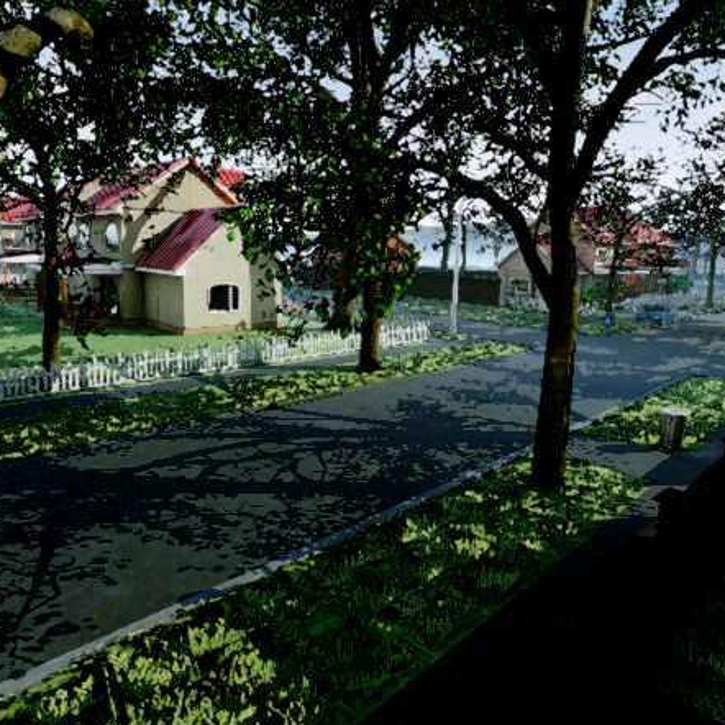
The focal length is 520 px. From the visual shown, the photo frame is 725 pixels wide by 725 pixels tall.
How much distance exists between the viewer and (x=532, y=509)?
395 inches

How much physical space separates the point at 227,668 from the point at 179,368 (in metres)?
13.9

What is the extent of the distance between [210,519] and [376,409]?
7633 mm

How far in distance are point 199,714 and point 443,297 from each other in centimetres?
4748

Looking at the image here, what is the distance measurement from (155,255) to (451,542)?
24598 millimetres

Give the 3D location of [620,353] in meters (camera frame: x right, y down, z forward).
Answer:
(13.35, -0.52, 27.30)

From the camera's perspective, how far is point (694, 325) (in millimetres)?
40263

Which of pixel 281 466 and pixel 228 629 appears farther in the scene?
pixel 281 466

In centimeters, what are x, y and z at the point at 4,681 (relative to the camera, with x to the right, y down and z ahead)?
(-398, 353, 595)

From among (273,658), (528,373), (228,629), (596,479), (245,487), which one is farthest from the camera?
(528,373)

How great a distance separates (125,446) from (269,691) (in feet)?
27.7

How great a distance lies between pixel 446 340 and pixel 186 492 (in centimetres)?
2086

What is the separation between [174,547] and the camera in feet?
28.2

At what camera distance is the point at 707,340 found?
108 feet

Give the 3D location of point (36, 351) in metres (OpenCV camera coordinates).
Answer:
(-13.54, -0.48, 21.66)

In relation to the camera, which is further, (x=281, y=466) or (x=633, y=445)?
(x=633, y=445)

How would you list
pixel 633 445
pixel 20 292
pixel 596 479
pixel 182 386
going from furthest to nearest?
pixel 20 292
pixel 182 386
pixel 633 445
pixel 596 479

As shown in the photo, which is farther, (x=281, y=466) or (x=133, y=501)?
(x=281, y=466)

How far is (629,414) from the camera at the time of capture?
16443 mm

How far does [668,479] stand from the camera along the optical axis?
11.6m

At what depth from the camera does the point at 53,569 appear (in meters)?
7.88

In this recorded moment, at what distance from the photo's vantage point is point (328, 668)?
6.18 m

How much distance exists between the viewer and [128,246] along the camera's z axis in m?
28.6
